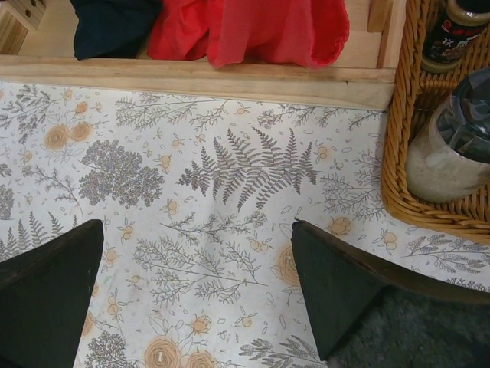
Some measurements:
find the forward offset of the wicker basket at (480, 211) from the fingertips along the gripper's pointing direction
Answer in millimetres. 89mm
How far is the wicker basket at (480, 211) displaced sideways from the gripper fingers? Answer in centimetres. 25.1cm to the right
